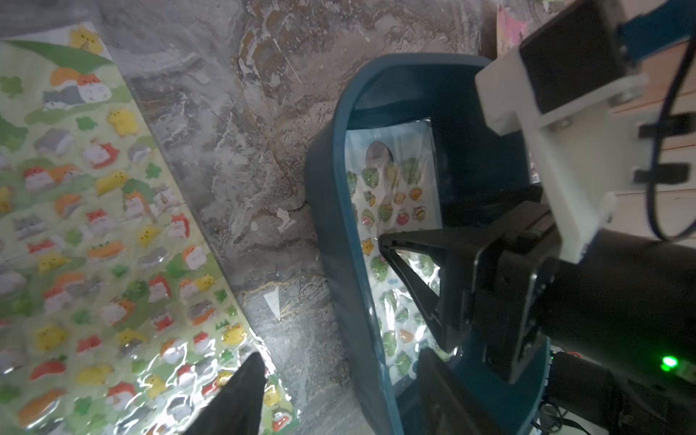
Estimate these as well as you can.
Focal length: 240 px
Checking: how far is the point at column 627, row 144 from my camera right now? Give it in mm. Answer: 86 mm, roughly.
How far off is the point at column 332, row 309 from whoever took this picture? Give it in mm. Answer: Looks like 171 mm.
depth of the point at column 364, row 78
Give it in mm. Answer: Depth: 106 mm.
How far off is the point at column 609, row 148 from whoever took this picture? Give it in mm. Answer: 89 mm, roughly.
How far off is the point at column 296, row 384 from whoever took this picture? Give it in mm. Answer: Roughly 159 mm.
How much distance separates the camera from the point at column 384, row 36? Give it in mm. Answer: The depth is 192 mm.
Please tell me the depth of the point at column 269, row 163 as seen from the camera. Give it in mm. Answer: 149 mm, roughly.
